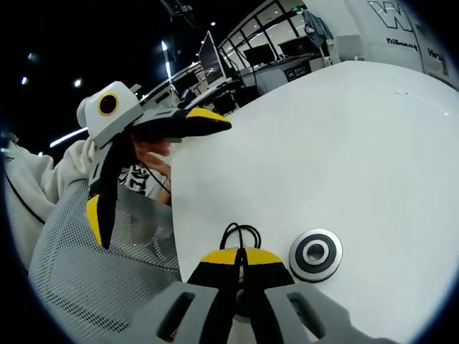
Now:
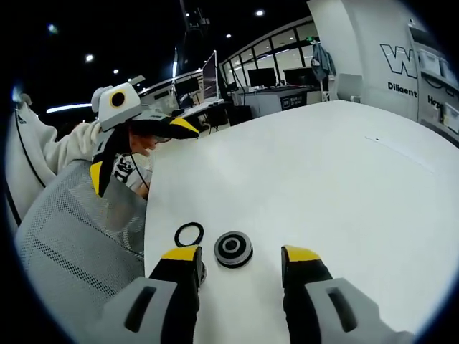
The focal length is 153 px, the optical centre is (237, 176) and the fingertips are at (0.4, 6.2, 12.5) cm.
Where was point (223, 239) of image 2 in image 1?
[301, 244]
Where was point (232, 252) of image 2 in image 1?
[319, 263]
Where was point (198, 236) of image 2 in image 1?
[255, 243]
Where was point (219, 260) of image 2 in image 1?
[298, 275]
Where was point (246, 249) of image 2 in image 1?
[337, 255]
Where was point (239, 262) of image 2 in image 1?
[327, 275]
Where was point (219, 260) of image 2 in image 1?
[297, 275]
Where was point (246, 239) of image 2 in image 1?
[334, 240]
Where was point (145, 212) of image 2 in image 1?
[172, 220]
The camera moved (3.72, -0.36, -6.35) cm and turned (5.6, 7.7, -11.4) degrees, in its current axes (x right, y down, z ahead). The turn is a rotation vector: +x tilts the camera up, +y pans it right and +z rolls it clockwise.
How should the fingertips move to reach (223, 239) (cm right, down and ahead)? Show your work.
In image 1: (301, 244)
Lens distortion: too large to triangulate
Depth by eye ≈ 16.2 cm
Right of the camera ≈ -1.6 cm
Down from the camera ≈ 7.1 cm
From the fingertips = (right, down, depth) − fingertips = (-1.6, 7.1, 16.2) − (0.4, 6.2, 12.5) = (-2.0, 0.9, 3.7) cm
Would closing now pinch that exact spot? no
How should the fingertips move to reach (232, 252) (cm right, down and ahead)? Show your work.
In image 1: (319, 263)
Lens distortion: too large to triangulate
Depth by eye ≈ 14.4 cm
Right of the camera ≈ -0.5 cm
Down from the camera ≈ 7.9 cm
From the fingertips = (right, down, depth) − fingertips = (-0.5, 7.9, 14.4) − (0.4, 6.2, 12.5) = (-0.9, 1.7, 1.9) cm
Would closing now pinch that exact spot? no
